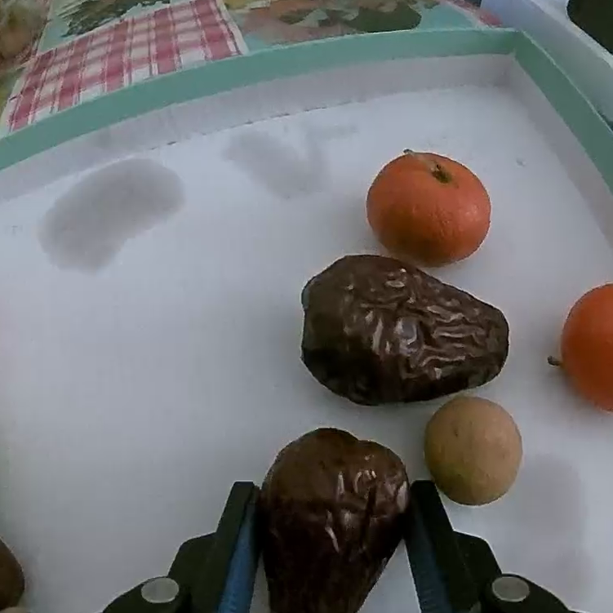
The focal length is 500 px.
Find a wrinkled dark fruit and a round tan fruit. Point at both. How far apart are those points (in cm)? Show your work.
Wrinkled dark fruit: pixel (332, 535), depth ≈ 9.9 cm
Round tan fruit: pixel (473, 450), depth ≈ 11.1 cm
Gap across the image ≈ 3.6 cm
Depth gap = 11.1 - 9.9 = 1.2 cm
Straight-line distance = sqrt(gap across the image^2 + depth gap^2) = sqrt(3.6^2 + 1.2^2) = 3.8 cm
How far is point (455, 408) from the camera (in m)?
0.119
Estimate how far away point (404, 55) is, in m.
0.168
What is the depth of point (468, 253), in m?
0.140
